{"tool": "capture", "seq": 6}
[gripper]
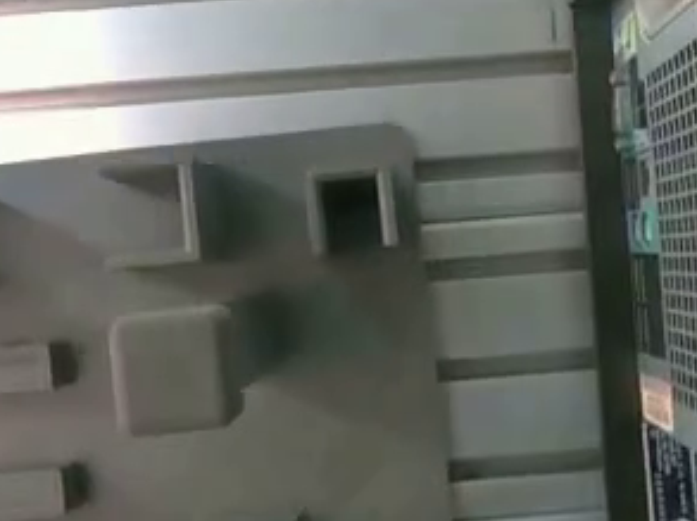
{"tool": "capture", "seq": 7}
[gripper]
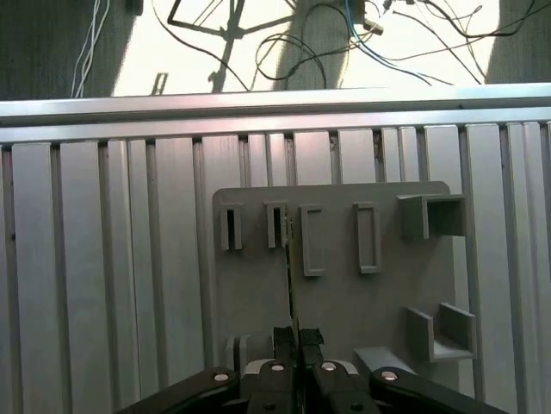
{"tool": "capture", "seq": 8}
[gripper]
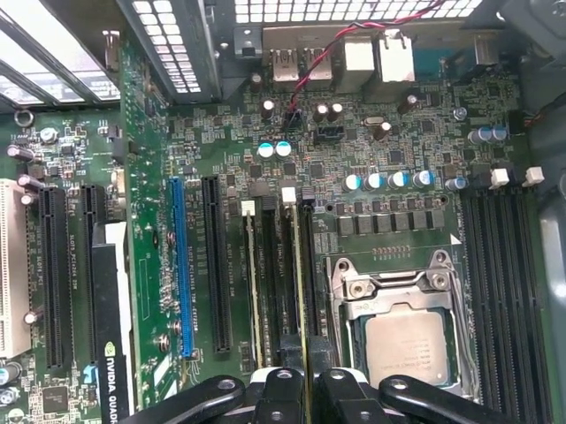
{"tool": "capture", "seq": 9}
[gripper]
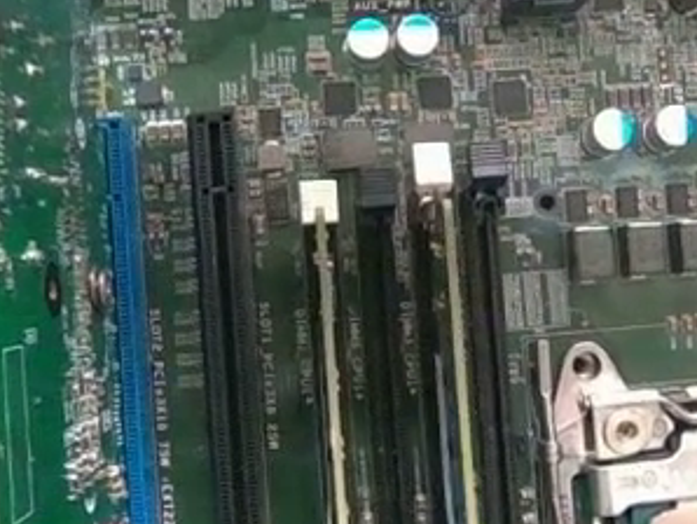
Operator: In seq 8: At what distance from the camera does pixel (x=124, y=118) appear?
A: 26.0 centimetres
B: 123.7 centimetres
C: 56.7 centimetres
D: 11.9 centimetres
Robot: D: 11.9 centimetres
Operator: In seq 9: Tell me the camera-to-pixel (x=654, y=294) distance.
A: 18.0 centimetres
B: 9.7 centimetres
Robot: A: 18.0 centimetres
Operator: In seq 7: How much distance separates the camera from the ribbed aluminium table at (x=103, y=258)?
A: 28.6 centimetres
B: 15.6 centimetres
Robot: A: 28.6 centimetres
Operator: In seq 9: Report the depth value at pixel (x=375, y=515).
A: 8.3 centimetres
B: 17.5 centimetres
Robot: B: 17.5 centimetres
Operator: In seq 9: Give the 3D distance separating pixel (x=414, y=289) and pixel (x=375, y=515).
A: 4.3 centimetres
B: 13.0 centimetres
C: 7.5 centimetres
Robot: A: 4.3 centimetres
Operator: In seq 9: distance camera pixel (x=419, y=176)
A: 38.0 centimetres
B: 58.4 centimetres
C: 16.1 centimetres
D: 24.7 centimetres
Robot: C: 16.1 centimetres
